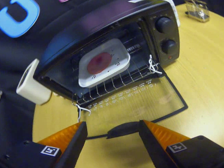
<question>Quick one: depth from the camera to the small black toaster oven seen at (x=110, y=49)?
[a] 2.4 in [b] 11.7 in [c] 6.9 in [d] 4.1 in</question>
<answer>b</answer>
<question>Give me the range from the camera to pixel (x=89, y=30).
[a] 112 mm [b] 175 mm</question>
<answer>b</answer>
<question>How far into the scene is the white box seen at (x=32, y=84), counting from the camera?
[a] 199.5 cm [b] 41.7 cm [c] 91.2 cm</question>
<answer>b</answer>
